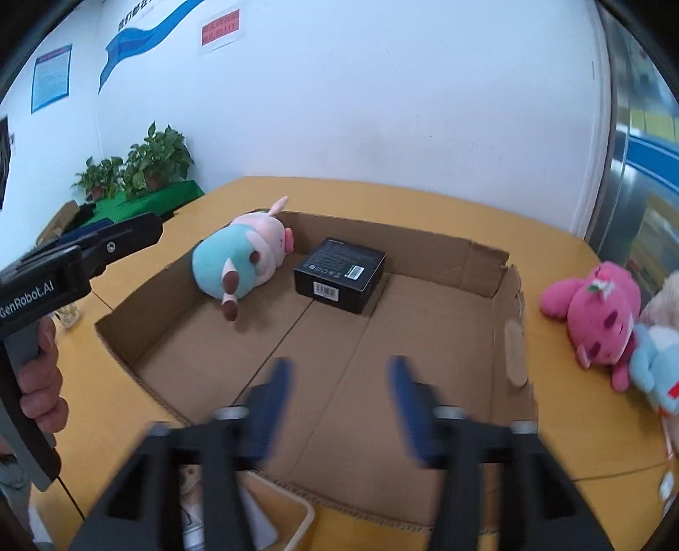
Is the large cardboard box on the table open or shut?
Open at the top
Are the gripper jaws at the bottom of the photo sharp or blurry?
Blurry
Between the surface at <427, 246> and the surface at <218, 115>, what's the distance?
Approx. 103.8 centimeters
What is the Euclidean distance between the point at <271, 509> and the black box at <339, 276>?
Approx. 27.6 centimeters
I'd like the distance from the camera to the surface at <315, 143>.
Approx. 79.7 centimeters
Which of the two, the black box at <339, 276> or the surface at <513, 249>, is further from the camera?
The surface at <513, 249>
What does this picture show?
A gripper's view of a shallow cardboard box on a wooden-coloured table, holding a plush toy and a small black box, with more plush toys to the right and a hand holding another device on the left.
